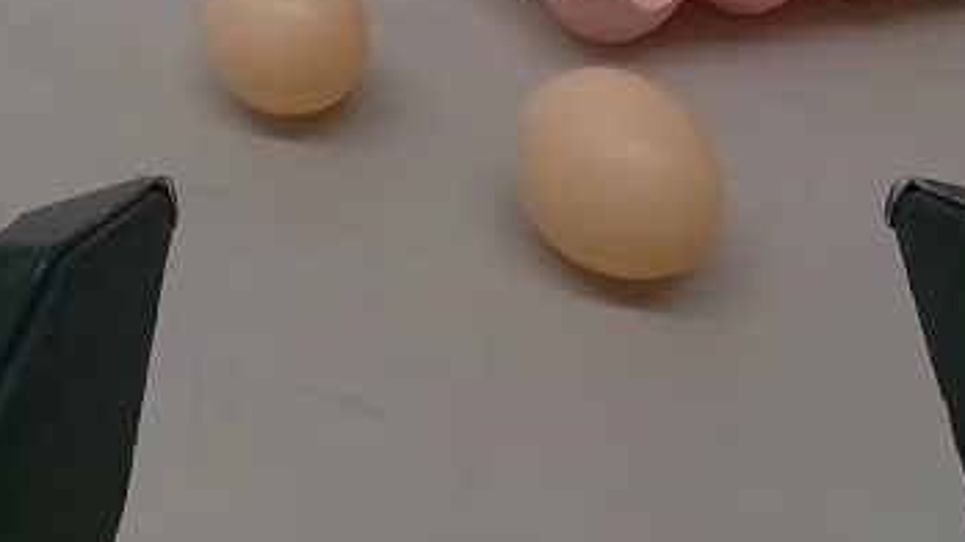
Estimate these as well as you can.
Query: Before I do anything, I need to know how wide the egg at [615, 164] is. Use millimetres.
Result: about 40 mm
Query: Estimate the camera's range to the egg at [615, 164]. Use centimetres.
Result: about 21.4 cm
